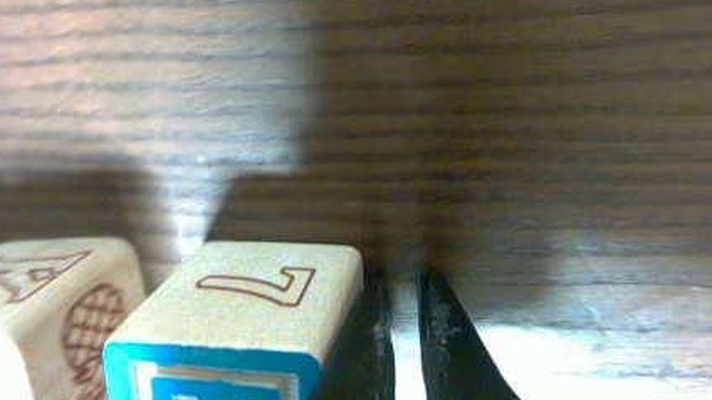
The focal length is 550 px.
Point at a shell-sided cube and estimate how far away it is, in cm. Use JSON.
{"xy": [215, 352], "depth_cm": 7.3}
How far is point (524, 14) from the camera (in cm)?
8.4
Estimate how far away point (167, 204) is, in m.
0.098
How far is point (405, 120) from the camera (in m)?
0.090
